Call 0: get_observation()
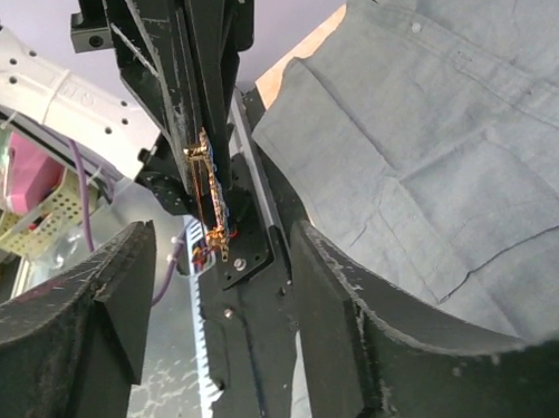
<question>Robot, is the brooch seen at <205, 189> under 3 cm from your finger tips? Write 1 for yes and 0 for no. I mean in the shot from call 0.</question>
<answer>1</answer>
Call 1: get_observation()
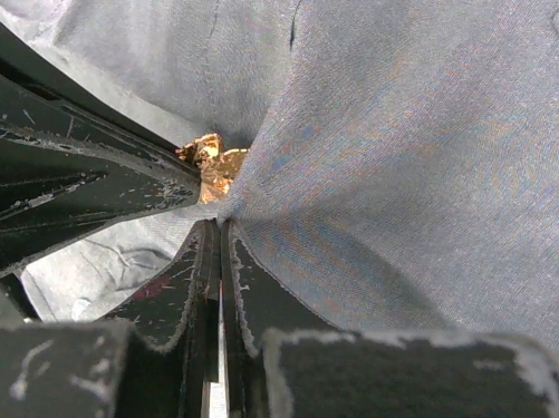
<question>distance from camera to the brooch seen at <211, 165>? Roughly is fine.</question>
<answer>16 cm</answer>
